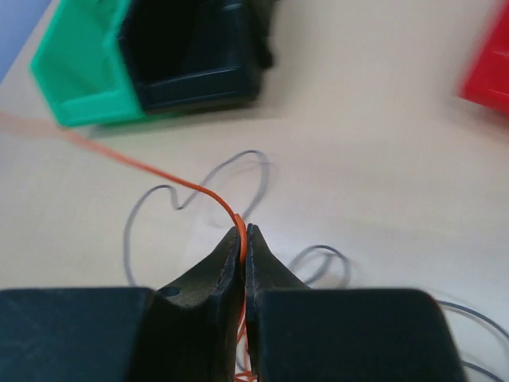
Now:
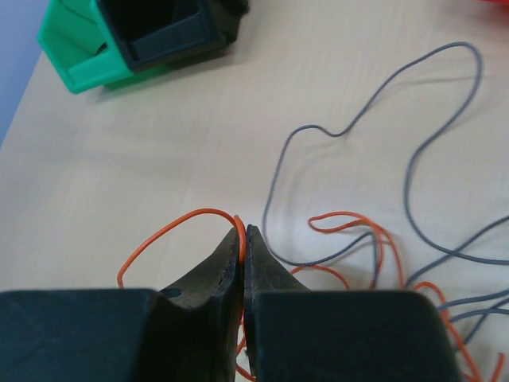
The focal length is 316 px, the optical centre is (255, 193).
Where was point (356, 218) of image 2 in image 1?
hidden
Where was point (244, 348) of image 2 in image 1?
on the gripper
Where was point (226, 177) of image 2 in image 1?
hidden
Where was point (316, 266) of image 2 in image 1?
hidden
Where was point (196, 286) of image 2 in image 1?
on the gripper
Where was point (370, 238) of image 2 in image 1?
hidden
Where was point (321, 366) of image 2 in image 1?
on the gripper
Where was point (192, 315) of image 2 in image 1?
on the gripper
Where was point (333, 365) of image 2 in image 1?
on the gripper
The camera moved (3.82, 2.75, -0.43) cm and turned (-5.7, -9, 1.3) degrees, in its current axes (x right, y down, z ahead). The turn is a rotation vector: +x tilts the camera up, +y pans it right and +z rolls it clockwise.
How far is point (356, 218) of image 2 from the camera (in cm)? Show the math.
Same point in image 1: hidden, so can't triangulate
Depth by eye ≈ 18.3 cm
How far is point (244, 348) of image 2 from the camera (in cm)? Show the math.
Same point in image 1: it moves with the camera, so can't triangulate
Depth by eye ≈ 5.7 cm
